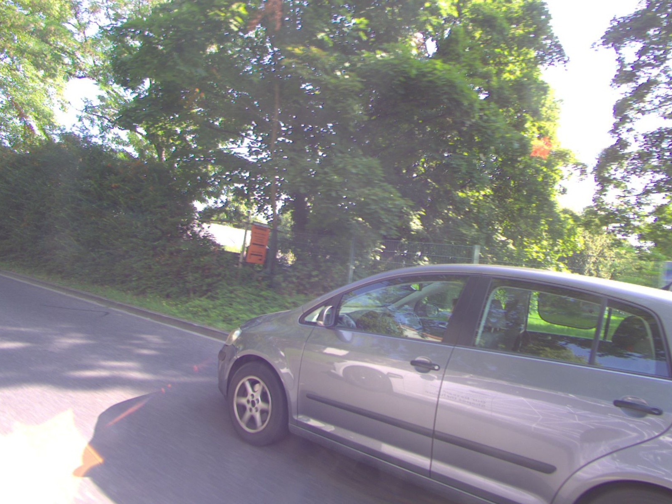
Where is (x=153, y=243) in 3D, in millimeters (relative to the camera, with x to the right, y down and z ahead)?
(-4319, -191, 10167)

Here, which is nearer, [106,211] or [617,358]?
[617,358]

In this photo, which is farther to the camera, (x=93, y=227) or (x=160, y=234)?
(x=93, y=227)

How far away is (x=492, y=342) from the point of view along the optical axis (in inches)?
104

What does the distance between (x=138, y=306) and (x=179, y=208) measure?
7.98ft

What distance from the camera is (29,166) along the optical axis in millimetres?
12401

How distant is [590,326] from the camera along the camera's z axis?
3215mm

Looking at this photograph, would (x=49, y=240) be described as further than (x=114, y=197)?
Yes

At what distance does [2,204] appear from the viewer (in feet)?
45.2

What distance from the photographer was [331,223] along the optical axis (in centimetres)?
839

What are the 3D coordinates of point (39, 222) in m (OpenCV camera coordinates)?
(-8.44, -0.80, 12.44)

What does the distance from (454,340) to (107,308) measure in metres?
7.87

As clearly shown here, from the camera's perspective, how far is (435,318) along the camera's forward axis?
4013mm

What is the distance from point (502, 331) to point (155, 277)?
29.4 feet

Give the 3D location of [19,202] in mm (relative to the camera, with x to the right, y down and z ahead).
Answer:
(-9244, -1389, 12819)

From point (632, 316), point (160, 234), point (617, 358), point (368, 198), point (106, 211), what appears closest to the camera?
point (632, 316)

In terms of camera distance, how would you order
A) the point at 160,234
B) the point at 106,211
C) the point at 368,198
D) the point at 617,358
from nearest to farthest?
the point at 617,358 < the point at 368,198 < the point at 160,234 < the point at 106,211

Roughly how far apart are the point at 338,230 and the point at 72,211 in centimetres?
765

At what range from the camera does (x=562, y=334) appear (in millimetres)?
2955

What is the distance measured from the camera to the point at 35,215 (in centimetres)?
1248

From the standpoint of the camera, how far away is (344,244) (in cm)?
854

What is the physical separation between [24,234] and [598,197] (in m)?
20.3

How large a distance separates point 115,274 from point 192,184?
286cm
